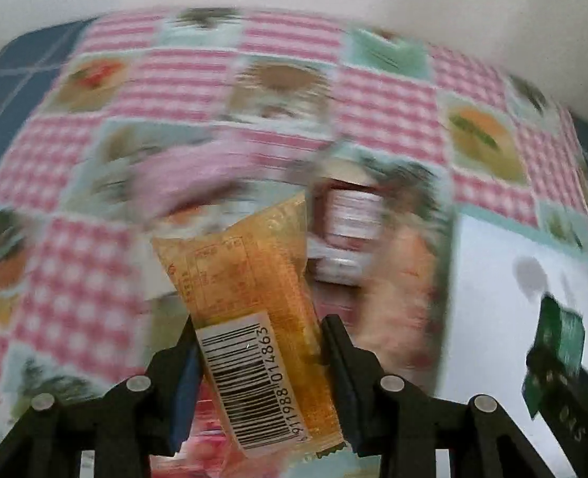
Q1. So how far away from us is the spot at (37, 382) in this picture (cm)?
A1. I'd estimate 18.2 cm.

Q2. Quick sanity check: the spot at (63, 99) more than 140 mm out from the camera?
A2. yep

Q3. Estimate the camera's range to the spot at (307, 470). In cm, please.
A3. Somewhere near 18.4 cm.

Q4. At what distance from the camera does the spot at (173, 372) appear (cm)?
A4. 7.9 cm, roughly.

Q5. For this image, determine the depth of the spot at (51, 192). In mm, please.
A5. Somewhere near 254 mm.

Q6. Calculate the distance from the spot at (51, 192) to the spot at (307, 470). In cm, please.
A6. Roughly 33.4 cm.

